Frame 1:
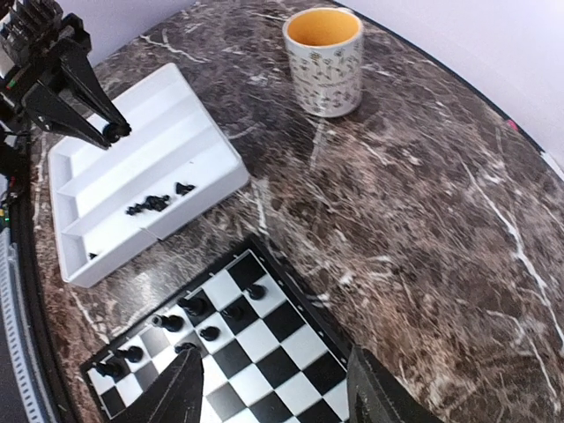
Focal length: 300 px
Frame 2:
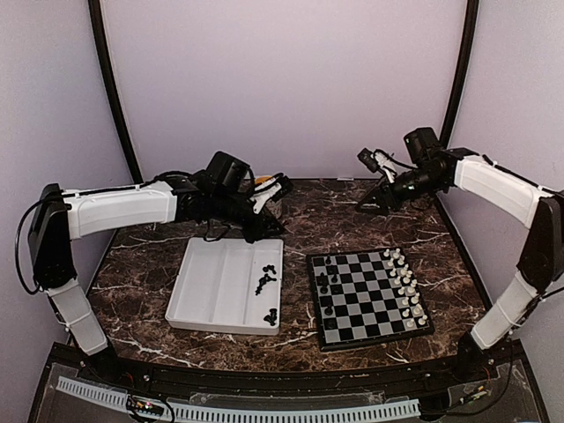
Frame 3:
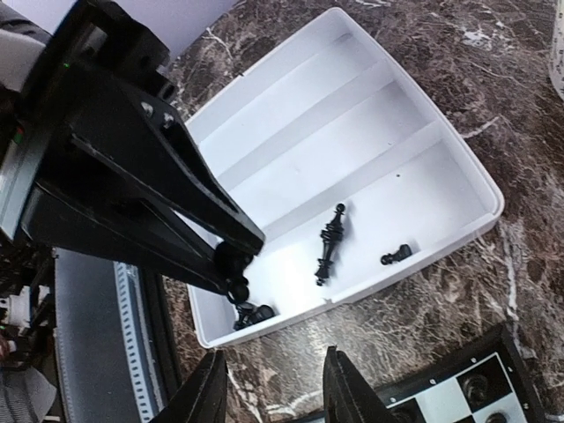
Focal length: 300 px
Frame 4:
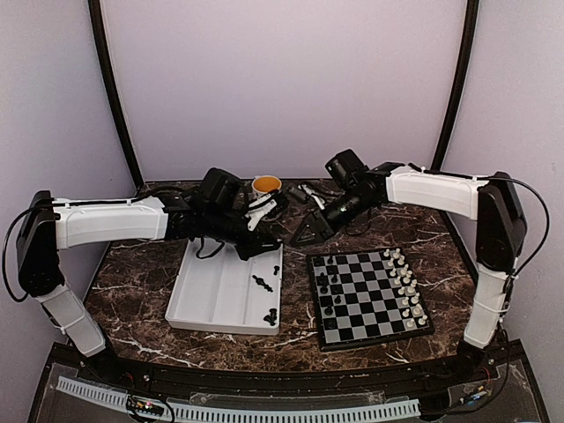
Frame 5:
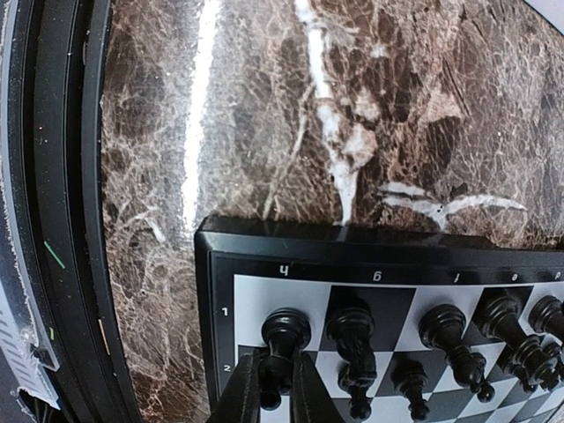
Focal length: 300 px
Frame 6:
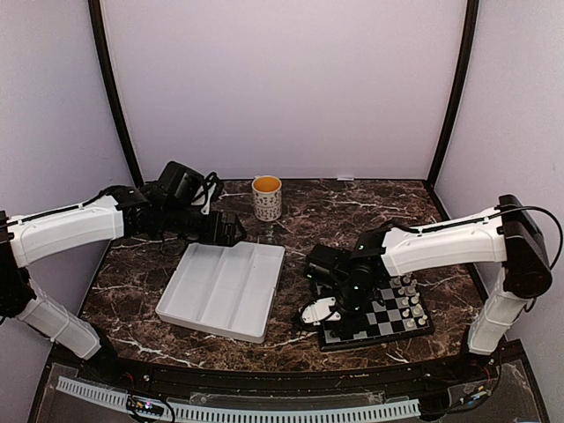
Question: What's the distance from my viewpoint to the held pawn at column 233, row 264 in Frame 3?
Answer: Roughly 0.106 metres.

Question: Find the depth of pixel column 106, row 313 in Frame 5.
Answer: Roughly 0.131 metres.

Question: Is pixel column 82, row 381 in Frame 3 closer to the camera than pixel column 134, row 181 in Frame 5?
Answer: No.

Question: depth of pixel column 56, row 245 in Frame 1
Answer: Roughly 0.388 metres.

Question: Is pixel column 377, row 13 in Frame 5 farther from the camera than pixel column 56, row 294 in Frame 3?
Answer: No.

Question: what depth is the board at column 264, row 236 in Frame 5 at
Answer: Roughly 0.096 metres.

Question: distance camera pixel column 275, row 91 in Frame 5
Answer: Roughly 0.095 metres.

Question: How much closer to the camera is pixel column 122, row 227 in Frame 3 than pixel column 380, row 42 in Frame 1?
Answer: 0.339 metres.

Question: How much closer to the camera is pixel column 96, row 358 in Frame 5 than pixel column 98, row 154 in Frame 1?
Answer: 0.297 metres.

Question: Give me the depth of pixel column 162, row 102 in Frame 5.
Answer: Roughly 0.097 metres.

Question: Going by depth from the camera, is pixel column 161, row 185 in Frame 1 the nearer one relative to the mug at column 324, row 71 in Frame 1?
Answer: No.

